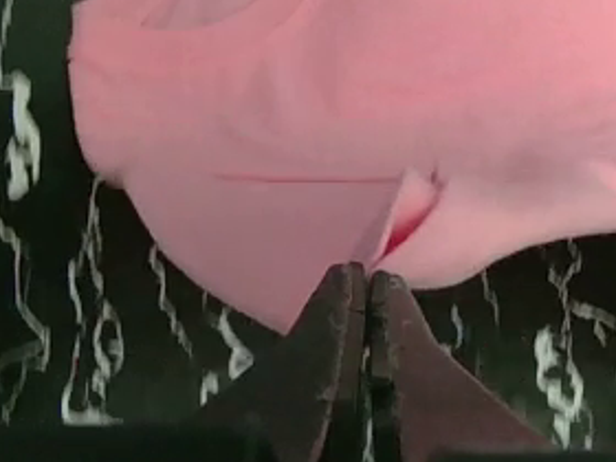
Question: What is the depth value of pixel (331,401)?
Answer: About 8.8 cm from the camera.

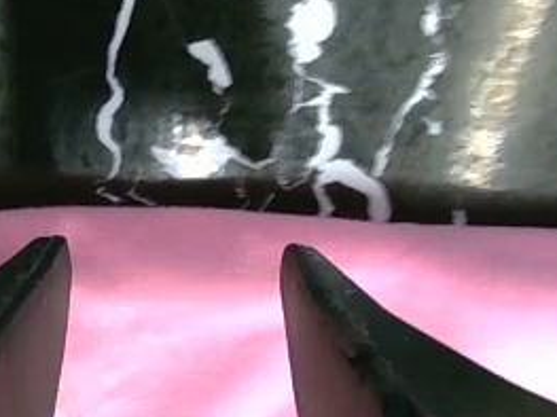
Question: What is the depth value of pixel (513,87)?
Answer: About 16.9 cm from the camera.

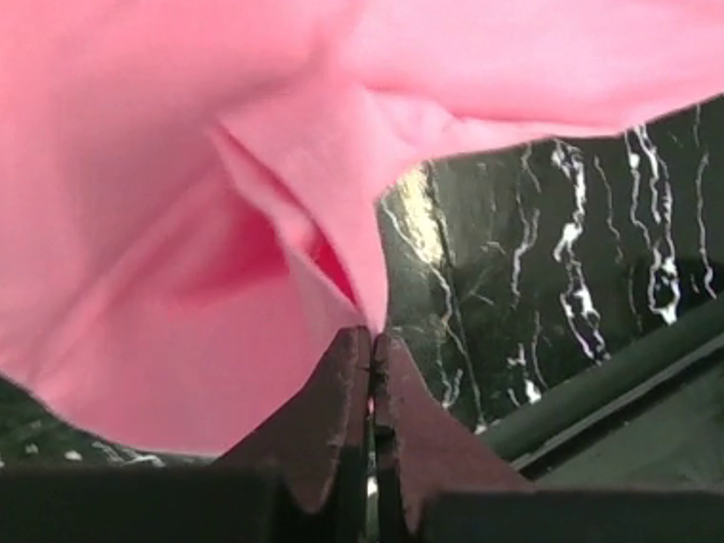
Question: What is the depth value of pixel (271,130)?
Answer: About 26.5 cm from the camera.

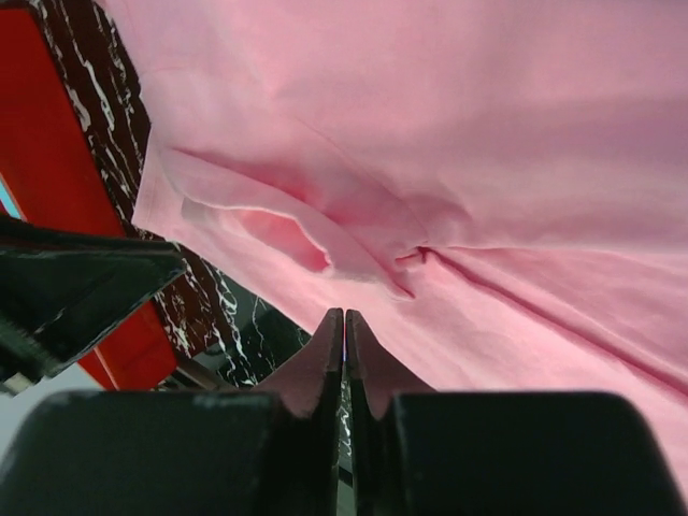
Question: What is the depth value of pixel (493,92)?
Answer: About 14.8 cm from the camera.

